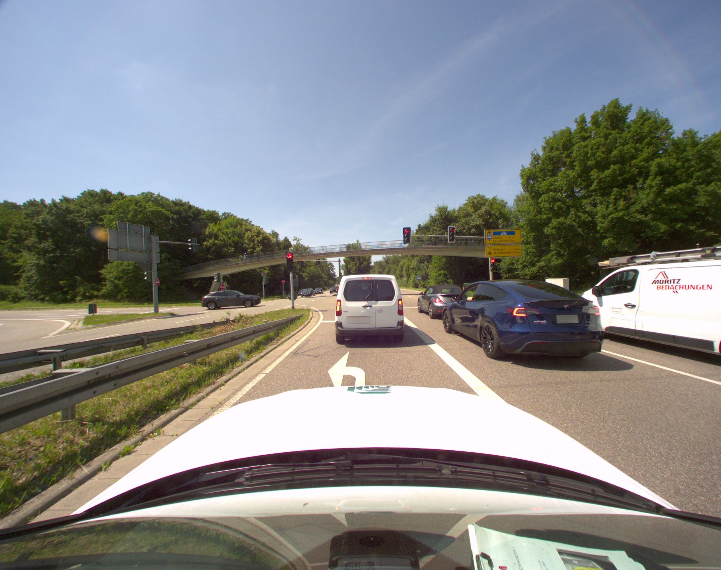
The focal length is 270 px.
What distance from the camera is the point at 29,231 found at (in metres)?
52.9

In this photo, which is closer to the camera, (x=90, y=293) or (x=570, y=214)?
(x=570, y=214)

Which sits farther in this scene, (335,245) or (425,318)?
(335,245)

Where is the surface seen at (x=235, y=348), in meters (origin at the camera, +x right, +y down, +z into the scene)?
(-3.01, 1.48, 6.24)

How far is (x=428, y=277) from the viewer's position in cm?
5620

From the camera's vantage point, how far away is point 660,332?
554cm

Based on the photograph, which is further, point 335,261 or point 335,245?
point 335,261

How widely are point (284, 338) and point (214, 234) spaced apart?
54032 millimetres

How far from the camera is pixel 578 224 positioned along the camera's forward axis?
19.9 m

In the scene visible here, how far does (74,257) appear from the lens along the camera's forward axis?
45.6 m

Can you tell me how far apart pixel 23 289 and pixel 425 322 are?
2941 inches

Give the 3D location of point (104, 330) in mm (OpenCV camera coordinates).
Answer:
(-12367, 2200, 12764)

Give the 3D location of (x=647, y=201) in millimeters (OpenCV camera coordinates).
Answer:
(17126, -4927, 16360)

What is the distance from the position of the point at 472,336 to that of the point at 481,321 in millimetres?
807

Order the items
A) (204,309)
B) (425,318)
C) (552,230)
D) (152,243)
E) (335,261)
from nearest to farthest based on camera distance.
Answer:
(425,318) < (152,243) < (552,230) < (204,309) < (335,261)

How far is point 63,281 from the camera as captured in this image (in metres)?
45.4

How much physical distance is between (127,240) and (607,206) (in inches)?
1269

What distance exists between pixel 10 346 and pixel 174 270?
42.1 metres

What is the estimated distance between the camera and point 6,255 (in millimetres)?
50517

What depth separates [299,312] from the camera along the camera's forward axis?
47.1 ft

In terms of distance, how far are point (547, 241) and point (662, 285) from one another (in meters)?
25.9

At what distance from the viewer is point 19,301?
47.0 metres

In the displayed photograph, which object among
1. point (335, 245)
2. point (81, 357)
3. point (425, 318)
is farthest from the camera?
point (335, 245)
